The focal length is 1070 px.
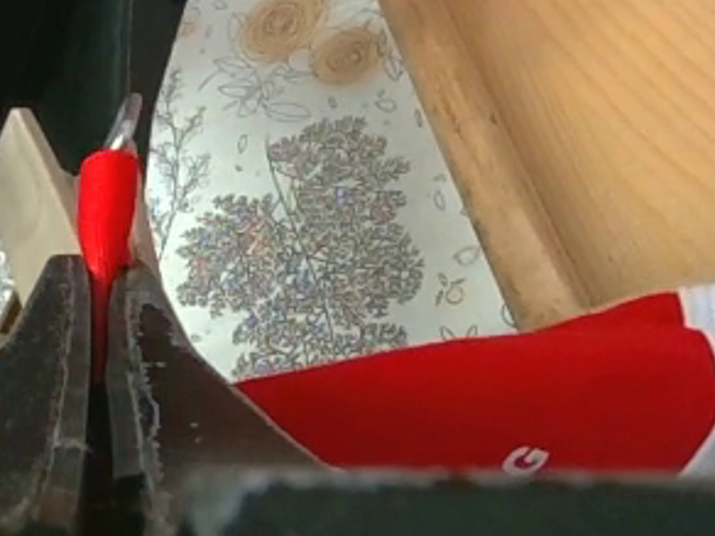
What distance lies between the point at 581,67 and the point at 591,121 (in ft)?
0.071

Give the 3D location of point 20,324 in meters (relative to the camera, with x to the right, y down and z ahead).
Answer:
(-0.036, 0.006, 0.110)

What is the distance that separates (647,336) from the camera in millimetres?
180

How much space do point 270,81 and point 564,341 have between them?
0.260m

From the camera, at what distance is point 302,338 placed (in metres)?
0.346

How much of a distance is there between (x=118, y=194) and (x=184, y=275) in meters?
0.243

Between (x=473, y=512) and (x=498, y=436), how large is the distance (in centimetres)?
13.1

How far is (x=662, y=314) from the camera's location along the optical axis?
0.192 meters

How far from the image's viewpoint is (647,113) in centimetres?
33.4

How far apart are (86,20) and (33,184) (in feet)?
0.265

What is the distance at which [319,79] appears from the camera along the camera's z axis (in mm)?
404

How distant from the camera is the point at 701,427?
0.181m

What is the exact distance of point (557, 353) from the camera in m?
0.173

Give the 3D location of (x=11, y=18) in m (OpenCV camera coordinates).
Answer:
(-0.083, -0.060, 0.242)

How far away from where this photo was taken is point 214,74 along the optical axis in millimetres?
430

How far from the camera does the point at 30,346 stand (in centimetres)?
10.2

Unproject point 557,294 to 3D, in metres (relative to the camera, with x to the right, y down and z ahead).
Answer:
(0.043, 0.005, 0.257)
